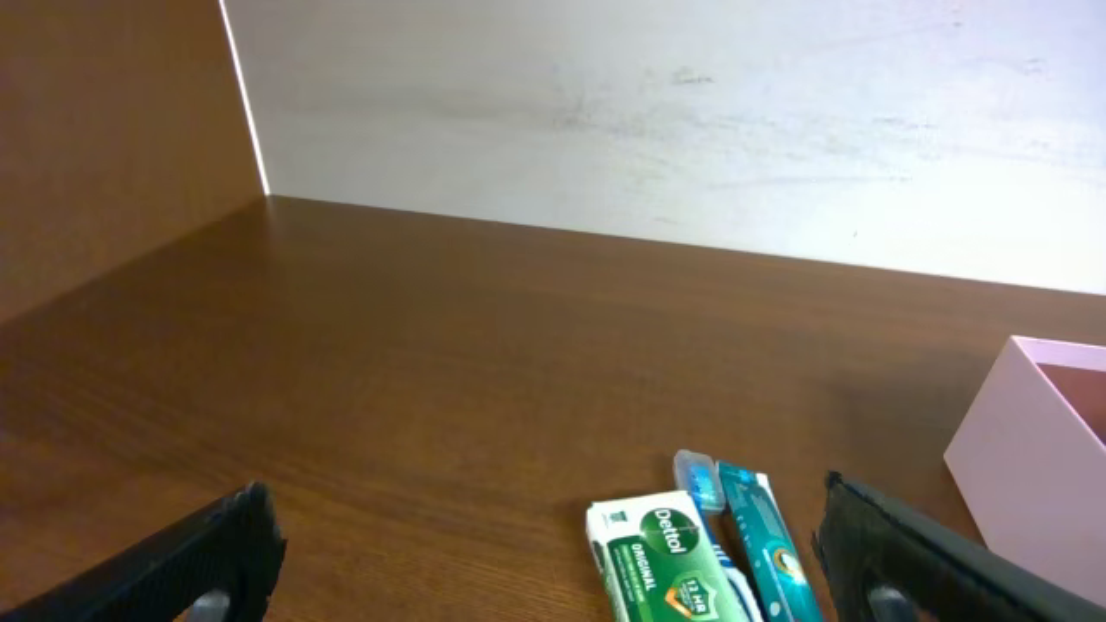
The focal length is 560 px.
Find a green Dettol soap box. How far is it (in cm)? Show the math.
Position in the image: (666, 584)
Opposite edges: (606, 584), (710, 547)
Size in pixels = sqrt((710 - 606)^2 + (584 - 547)^2) = 110 px
Physical size ≈ 5.1 cm
Distance from the camera = focal length * physical size / size in pixels = 560 * 5.1 / 110 = 26.0 cm
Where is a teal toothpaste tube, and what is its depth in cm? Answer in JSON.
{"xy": [785, 590], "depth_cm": 25.0}
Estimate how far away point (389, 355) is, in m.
0.439
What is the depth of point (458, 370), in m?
0.421
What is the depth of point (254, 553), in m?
0.088
